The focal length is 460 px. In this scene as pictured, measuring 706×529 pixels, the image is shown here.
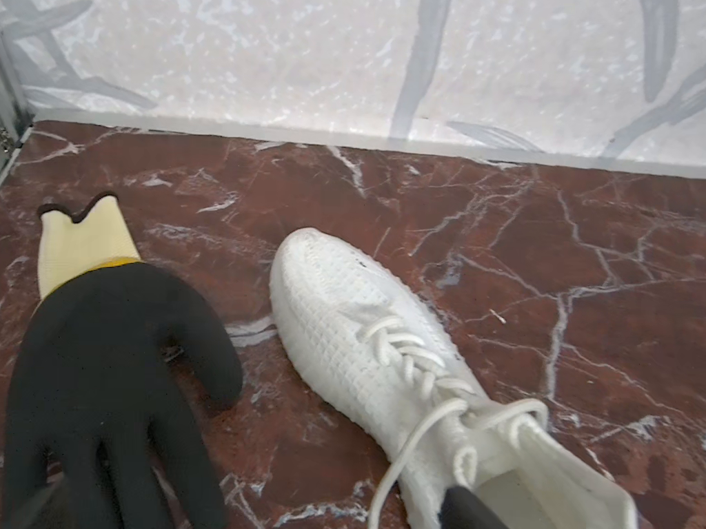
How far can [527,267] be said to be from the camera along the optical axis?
391 mm

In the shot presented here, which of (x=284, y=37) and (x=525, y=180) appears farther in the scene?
(x=525, y=180)

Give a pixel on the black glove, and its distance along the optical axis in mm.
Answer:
(96, 382), 234 mm

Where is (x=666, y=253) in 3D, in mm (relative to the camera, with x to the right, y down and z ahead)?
(237, -9, 427)

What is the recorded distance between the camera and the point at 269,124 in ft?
1.486

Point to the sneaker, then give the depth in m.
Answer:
(381,338), 0.271 m

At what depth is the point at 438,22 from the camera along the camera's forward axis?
404 mm

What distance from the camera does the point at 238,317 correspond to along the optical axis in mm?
317

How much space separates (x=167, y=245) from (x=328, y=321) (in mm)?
142

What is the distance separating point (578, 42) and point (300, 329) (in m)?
0.332

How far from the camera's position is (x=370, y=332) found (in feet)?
0.904

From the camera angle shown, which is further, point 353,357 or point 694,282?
point 694,282

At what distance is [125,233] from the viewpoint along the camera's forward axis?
31.7 centimetres

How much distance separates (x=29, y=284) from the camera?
29.0 centimetres

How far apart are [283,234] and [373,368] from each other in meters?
0.138

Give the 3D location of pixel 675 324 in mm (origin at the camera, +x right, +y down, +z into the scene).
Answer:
(219, 38, 386)

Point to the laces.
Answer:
(374, 526)

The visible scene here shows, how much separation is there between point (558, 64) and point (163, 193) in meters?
0.355

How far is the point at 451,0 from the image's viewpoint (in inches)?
15.44

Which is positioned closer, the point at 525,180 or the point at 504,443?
the point at 504,443
